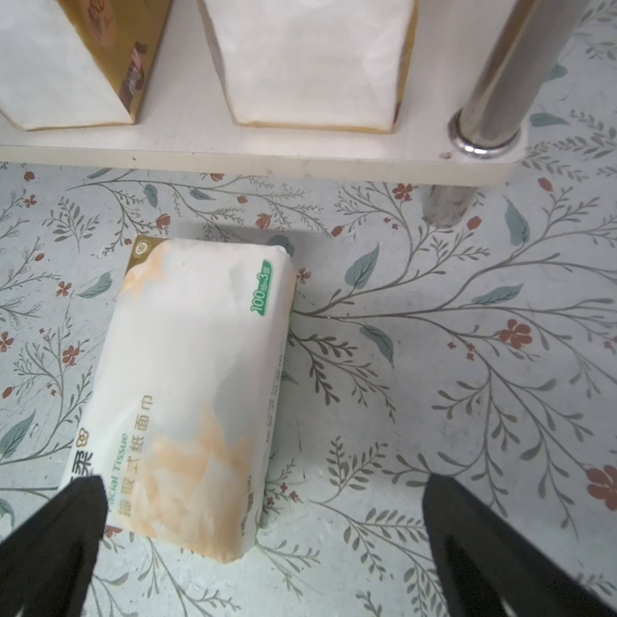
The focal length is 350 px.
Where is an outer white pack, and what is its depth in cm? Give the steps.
Position in the image: (310, 60)
Opposite edges: (216, 66), (407, 66)
Apparent size = 407 - 216 = 191 px
True size ≈ 8.4 cm
Depth = focal length * true size / apparent size = 350 * 8.4 / 191 = 15.4 cm
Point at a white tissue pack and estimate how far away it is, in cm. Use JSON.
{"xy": [57, 58], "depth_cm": 17.3}
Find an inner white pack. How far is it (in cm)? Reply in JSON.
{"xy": [177, 422], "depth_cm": 15.5}
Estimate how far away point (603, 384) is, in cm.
18.1
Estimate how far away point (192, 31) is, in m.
0.228
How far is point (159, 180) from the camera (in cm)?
28.0
